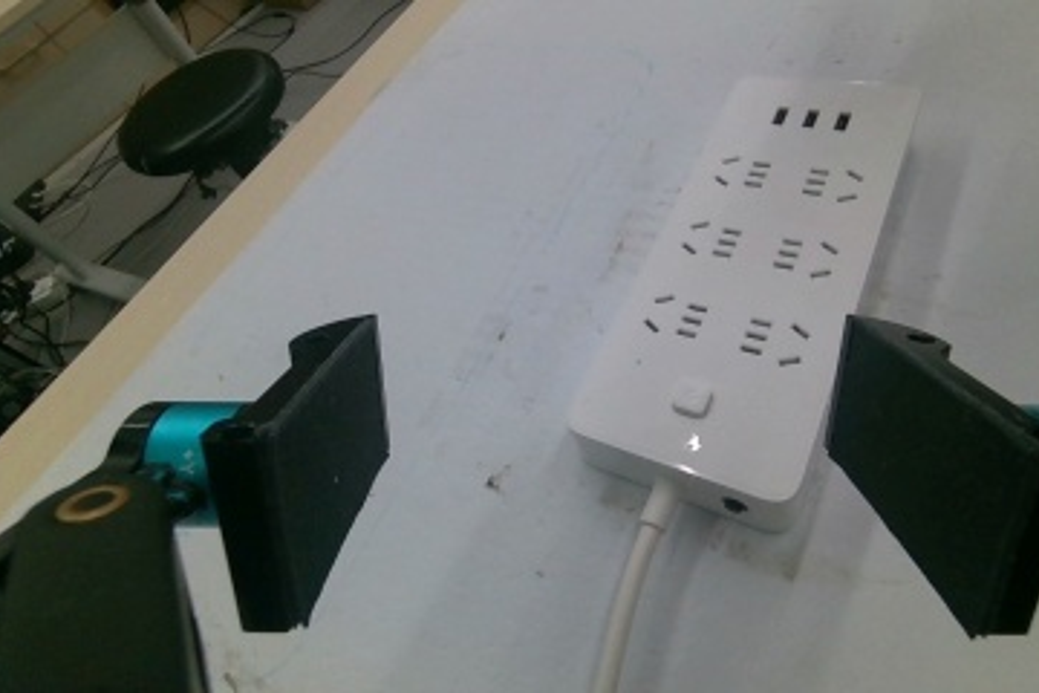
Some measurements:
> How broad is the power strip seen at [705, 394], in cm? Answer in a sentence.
The power strip seen at [705, 394] is approximately 8 centimetres in width.
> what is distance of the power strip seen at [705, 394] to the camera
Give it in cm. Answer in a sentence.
The range from the camera to the power strip seen at [705, 394] is 22 centimetres.
